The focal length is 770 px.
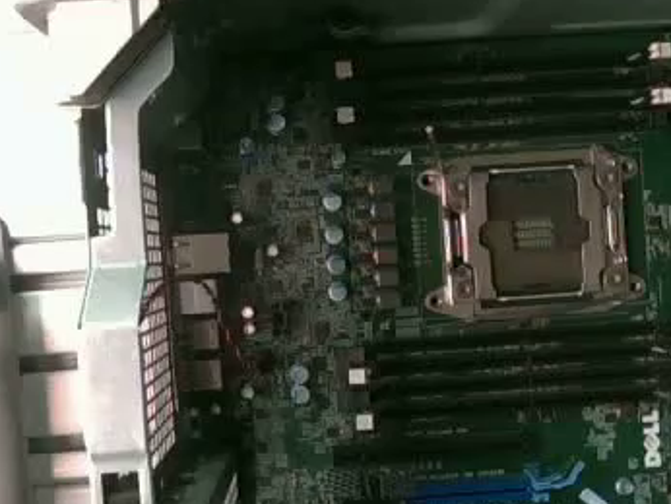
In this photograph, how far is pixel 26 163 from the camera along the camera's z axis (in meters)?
0.370

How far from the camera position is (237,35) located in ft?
1.076

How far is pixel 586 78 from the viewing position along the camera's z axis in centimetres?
35.4

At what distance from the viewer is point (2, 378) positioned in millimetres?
368

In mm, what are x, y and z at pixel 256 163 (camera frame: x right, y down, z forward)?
(-36, -41, 354)

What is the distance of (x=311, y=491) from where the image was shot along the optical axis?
1.164 feet

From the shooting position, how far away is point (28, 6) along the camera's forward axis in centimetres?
21.0

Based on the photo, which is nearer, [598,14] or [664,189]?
[598,14]

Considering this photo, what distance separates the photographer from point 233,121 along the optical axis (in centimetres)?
35.5

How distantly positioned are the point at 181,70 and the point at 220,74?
0.098 m

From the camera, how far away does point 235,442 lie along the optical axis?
353mm

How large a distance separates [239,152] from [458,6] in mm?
117

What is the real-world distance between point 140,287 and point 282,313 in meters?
0.142

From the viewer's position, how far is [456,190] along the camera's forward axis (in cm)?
35.1

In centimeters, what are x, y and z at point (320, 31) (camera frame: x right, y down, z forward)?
(-0.6, -9.7, 33.4)

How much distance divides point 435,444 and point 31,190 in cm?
22.8

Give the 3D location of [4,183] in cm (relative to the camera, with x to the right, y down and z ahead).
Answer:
(-16.1, -3.4, 37.0)

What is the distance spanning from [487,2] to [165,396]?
8.13 inches

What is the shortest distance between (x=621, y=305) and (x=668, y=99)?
0.314ft

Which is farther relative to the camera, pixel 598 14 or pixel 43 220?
pixel 43 220
